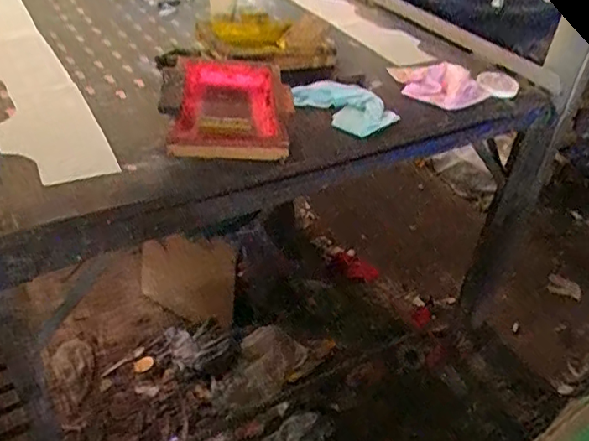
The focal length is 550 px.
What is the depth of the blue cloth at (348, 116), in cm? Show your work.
Endpoints: (296, 86), (384, 129)
True size ≈ 20.1 cm
Size in pixels = √((384 - 296)² + (129 - 86)²) = 98 px
Depth = focal length × true size / size in pixels = 550 × 20.1 / 98 = 112.8 cm
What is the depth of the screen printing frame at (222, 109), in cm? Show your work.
Endpoints: (178, 110), (293, 110)
True size ≈ 22.4 cm
Size in pixels = 293 - 178 = 115 px
Depth = focal length × true size / size in pixels = 550 × 22.4 / 115 = 107.1 cm
